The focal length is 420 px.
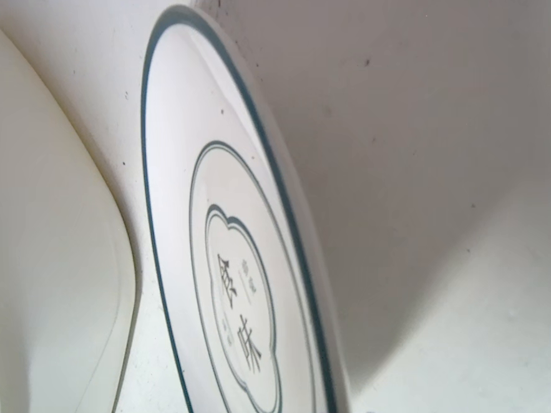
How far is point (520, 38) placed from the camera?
94 millimetres

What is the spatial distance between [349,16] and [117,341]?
0.802ft

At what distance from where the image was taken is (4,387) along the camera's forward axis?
0.718ft

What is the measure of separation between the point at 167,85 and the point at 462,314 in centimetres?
12.4

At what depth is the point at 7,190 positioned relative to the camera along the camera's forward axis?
0.748ft

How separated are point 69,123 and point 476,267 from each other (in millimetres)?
261

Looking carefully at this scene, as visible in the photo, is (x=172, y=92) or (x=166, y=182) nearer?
(x=172, y=92)

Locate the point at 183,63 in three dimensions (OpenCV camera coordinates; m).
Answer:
(-0.029, -0.044, 0.143)

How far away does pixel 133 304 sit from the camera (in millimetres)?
286

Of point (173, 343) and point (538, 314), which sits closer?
point (538, 314)

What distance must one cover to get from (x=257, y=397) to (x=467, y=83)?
12.6 centimetres

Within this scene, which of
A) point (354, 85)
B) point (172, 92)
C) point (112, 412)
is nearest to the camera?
point (354, 85)

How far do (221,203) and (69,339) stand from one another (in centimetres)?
14.4

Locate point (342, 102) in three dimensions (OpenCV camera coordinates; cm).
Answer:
(2.3, -3.3, 13.9)

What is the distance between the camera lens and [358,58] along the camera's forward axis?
0.428 feet

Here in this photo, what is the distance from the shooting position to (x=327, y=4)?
5.28 inches

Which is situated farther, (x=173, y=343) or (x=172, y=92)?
(x=173, y=343)

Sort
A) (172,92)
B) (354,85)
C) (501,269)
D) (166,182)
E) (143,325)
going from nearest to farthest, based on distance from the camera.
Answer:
(501,269) < (354,85) < (172,92) < (166,182) < (143,325)

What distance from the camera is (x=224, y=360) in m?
0.180

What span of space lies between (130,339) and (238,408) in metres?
0.166

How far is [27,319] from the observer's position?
0.220 meters

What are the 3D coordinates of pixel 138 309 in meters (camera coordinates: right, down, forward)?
(-0.086, 0.063, 0.297)

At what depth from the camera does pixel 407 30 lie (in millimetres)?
116
